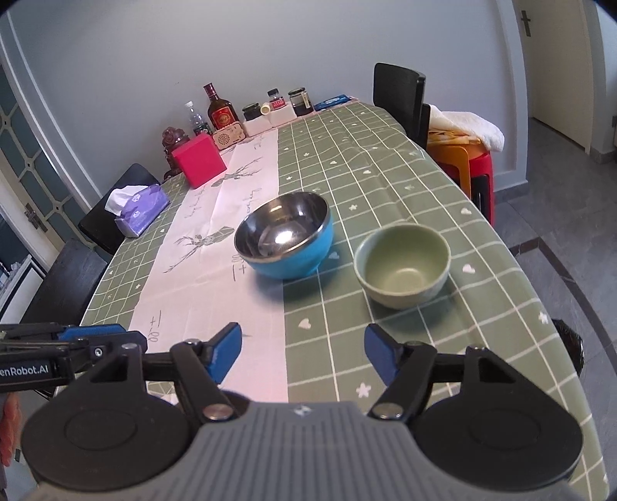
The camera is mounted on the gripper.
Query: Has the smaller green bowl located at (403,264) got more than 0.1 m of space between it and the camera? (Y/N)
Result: Y.
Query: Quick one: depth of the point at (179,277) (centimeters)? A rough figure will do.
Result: 48
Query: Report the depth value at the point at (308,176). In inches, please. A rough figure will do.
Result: 23
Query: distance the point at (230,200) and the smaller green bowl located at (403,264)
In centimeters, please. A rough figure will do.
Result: 44
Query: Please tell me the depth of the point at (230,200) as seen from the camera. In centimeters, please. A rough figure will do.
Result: 63
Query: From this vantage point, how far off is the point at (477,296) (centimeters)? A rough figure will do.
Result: 26
